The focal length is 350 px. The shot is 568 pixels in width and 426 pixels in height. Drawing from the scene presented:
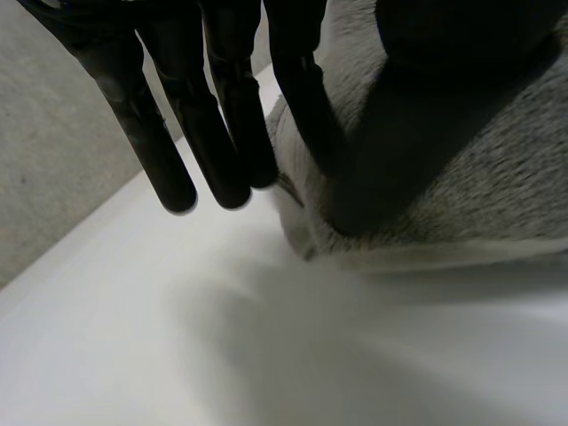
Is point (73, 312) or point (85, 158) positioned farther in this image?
point (85, 158)

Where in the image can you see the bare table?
(221, 337)

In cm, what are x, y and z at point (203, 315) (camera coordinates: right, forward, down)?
(-5.7, 24.2, 6.9)

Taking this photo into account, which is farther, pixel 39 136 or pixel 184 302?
pixel 39 136

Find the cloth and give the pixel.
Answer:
(497, 177)

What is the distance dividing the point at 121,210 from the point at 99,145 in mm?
159

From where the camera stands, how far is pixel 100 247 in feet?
1.402

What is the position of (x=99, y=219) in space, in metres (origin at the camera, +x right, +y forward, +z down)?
(-0.277, 0.519, 0.006)

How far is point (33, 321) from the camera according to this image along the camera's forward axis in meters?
0.361

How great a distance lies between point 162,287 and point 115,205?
0.300m

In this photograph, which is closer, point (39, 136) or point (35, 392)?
point (35, 392)

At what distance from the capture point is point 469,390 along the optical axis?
14.1 centimetres

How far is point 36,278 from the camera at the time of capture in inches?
18.30

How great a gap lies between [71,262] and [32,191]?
177 mm

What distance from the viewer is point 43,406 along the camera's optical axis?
249mm

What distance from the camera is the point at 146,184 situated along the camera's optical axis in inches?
21.16

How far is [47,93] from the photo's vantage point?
532 mm

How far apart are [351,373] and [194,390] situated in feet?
0.304

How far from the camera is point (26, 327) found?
1.177 ft
